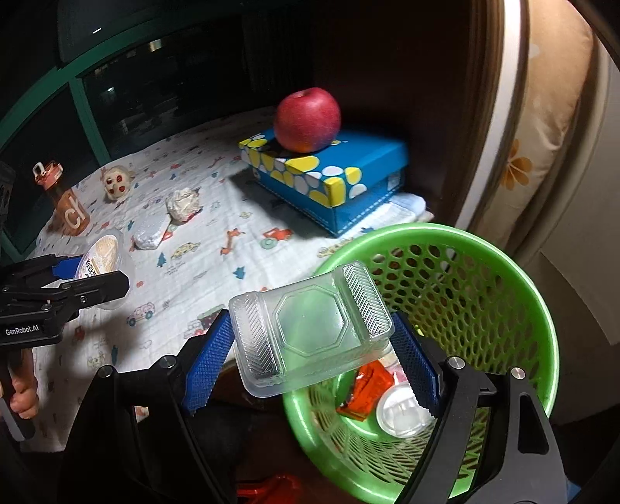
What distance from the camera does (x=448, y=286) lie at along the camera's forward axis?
0.27 metres

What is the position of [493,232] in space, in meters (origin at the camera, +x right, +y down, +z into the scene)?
(0.507, -0.049, 0.528)

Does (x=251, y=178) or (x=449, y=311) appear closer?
(x=449, y=311)

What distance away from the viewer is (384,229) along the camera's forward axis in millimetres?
233

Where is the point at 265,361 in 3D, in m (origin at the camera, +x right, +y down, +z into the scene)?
(-0.021, 0.050, 0.098)

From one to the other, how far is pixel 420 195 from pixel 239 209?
0.29 metres

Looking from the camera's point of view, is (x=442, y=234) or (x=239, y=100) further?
(x=239, y=100)

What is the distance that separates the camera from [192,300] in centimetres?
26.2

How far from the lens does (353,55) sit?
276 mm

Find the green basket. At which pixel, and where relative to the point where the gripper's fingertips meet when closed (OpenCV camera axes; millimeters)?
(504, 271), offset (211, -13, 71)

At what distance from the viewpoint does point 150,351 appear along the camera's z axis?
216 millimetres

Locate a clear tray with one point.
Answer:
(310, 330)

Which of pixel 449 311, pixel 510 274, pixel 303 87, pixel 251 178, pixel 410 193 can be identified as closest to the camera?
pixel 510 274

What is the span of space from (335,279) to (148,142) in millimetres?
848

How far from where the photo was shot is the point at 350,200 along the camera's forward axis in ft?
0.90

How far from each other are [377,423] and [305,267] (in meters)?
0.28

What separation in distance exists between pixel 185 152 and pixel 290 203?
1.524ft

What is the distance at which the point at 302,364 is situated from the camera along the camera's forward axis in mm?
98

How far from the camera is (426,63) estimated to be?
0.20 metres
